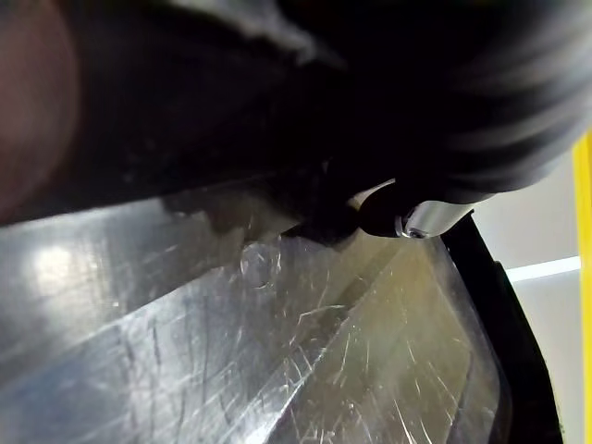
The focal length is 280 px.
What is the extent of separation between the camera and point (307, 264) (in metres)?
0.09

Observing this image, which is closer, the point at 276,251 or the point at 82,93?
the point at 82,93

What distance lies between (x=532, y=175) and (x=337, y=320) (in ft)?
0.23

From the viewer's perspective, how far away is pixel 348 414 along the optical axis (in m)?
0.09

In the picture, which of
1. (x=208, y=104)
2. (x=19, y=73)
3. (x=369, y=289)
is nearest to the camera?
(x=19, y=73)

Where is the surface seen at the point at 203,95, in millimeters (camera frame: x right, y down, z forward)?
(-23, -31, 64)

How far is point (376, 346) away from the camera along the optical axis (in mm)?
111

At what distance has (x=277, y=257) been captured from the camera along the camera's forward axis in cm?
8.6

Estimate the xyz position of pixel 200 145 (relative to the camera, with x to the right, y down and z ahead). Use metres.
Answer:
(-0.025, -0.021, 0.069)

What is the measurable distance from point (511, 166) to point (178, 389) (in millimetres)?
88

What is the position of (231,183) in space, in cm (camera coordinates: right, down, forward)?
(-2.0, -1.4, 7.9)

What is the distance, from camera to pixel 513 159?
0.200 ft

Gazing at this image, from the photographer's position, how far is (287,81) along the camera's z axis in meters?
0.07

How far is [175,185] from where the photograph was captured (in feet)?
0.22

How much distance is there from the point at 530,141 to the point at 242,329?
3.06 inches

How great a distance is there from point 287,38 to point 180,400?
0.275 feet

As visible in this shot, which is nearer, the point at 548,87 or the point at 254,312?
the point at 548,87

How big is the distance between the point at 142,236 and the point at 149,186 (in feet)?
0.04

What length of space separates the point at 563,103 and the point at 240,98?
0.07 meters

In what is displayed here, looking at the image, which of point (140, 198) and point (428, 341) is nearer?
point (140, 198)

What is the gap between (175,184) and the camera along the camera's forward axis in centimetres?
6.7

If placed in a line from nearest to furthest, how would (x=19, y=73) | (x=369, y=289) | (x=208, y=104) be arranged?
(x=19, y=73), (x=208, y=104), (x=369, y=289)

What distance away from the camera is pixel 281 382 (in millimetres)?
79
